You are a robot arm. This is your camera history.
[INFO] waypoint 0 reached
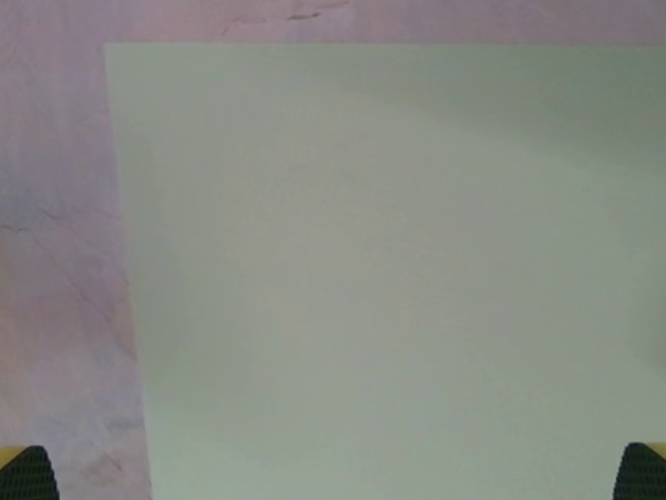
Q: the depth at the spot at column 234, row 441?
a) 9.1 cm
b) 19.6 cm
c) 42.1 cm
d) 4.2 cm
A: b) 19.6 cm
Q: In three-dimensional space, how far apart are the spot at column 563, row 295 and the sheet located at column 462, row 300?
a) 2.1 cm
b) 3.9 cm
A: a) 2.1 cm
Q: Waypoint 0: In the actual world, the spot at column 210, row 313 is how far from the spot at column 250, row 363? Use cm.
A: 2.0 cm
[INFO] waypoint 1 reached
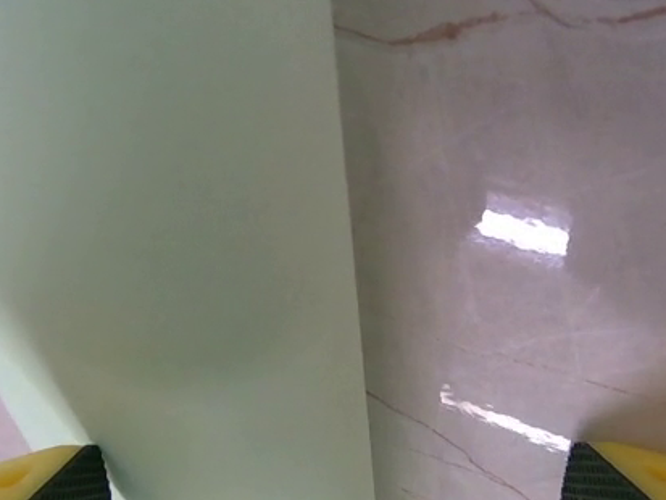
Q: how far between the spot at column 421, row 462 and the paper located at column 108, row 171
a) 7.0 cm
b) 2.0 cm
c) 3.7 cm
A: a) 7.0 cm
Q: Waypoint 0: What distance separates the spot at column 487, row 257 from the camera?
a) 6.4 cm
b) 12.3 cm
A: b) 12.3 cm
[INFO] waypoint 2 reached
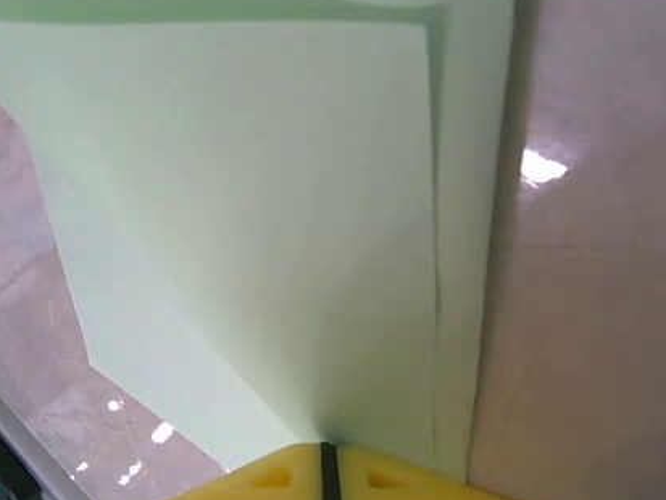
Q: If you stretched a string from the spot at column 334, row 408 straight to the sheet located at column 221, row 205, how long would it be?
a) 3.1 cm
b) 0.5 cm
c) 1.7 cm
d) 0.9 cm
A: a) 3.1 cm
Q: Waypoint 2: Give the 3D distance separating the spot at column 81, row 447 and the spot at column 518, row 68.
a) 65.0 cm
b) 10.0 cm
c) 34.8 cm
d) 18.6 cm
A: d) 18.6 cm
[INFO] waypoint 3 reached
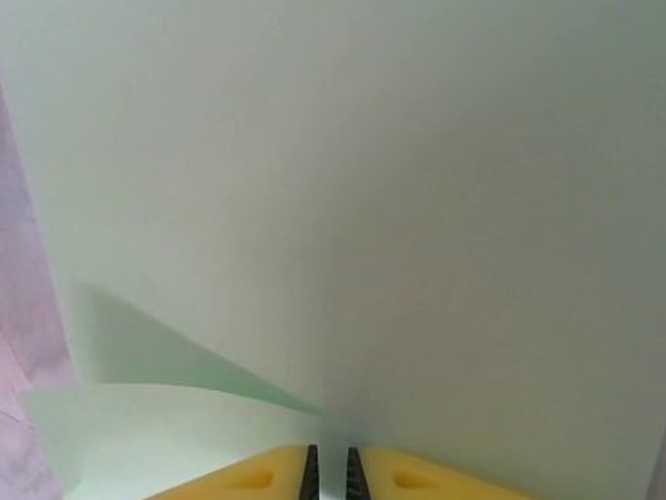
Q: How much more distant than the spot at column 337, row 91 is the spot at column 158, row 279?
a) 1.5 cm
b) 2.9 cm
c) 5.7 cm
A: b) 2.9 cm
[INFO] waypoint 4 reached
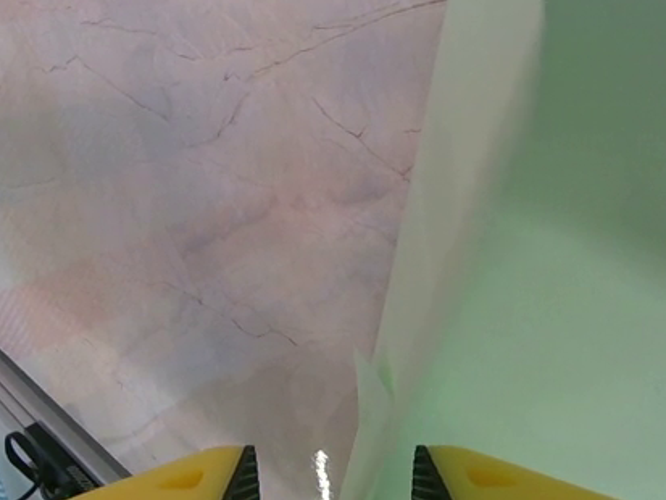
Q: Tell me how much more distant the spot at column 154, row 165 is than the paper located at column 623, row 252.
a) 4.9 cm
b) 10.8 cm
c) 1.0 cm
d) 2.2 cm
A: b) 10.8 cm
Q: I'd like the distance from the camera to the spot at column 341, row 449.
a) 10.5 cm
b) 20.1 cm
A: b) 20.1 cm
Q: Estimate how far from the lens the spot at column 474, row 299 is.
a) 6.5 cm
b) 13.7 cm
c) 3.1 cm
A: b) 13.7 cm
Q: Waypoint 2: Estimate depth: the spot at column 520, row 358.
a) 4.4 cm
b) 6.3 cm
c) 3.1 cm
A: b) 6.3 cm
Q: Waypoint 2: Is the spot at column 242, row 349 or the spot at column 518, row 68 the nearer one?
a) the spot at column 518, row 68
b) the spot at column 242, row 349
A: a) the spot at column 518, row 68
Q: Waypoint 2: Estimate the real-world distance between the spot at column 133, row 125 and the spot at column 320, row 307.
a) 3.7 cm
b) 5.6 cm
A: a) 3.7 cm
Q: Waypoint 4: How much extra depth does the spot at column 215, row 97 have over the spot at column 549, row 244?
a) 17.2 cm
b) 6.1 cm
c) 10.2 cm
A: b) 6.1 cm
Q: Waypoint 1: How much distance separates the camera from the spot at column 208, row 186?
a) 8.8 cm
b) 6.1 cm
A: a) 8.8 cm
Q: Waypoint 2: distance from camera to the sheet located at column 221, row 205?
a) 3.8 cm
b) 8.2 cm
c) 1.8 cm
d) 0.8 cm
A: b) 8.2 cm
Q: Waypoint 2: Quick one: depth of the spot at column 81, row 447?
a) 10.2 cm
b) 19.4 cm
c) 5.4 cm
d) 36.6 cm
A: b) 19.4 cm
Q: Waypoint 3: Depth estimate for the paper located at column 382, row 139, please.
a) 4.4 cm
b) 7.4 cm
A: b) 7.4 cm
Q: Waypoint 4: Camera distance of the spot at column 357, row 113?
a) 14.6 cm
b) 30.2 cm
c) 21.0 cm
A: a) 14.6 cm
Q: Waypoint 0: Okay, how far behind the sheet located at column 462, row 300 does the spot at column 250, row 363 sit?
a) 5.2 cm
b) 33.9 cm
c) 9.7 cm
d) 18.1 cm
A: a) 5.2 cm
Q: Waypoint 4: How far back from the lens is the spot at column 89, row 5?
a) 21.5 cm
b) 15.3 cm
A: a) 21.5 cm
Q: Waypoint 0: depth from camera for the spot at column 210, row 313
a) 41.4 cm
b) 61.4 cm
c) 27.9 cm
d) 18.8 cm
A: d) 18.8 cm
